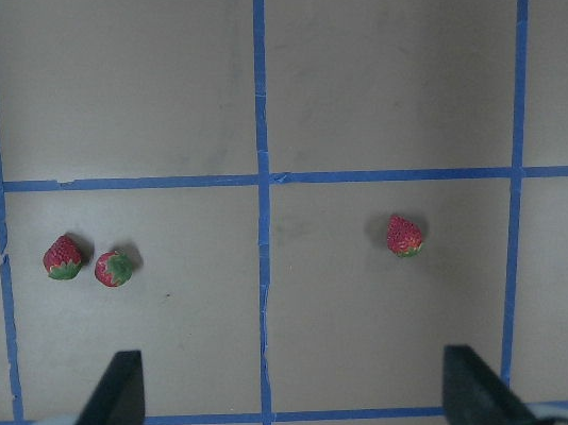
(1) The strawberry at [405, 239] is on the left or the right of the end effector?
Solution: Looks like right.
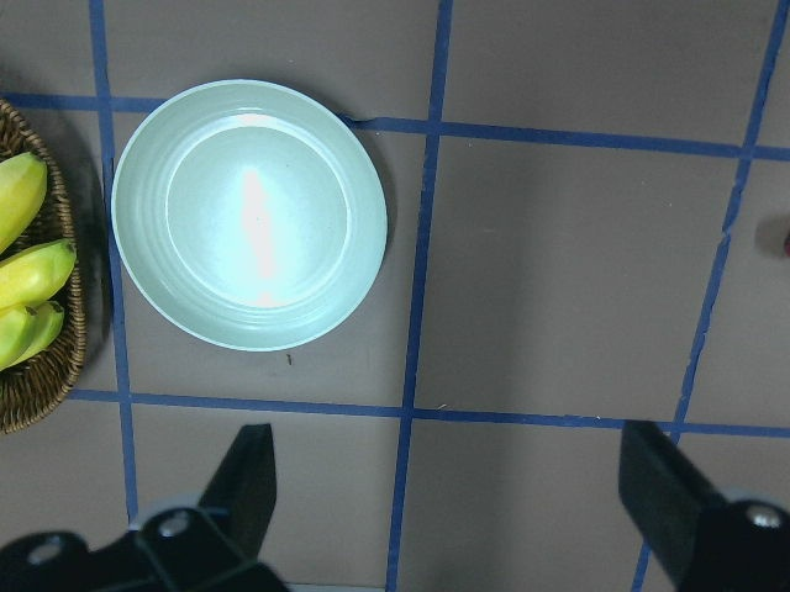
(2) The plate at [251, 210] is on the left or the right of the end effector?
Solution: Looks like left.
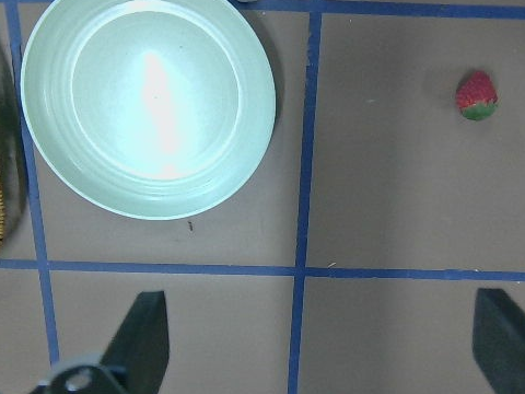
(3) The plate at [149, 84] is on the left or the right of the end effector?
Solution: Looks like left.
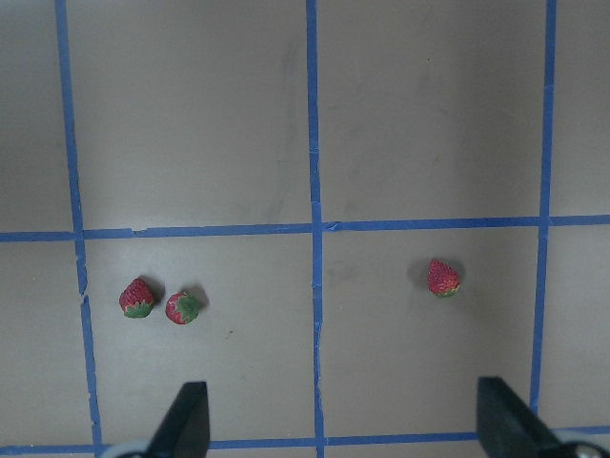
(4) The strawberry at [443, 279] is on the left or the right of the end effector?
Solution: Looks like right.
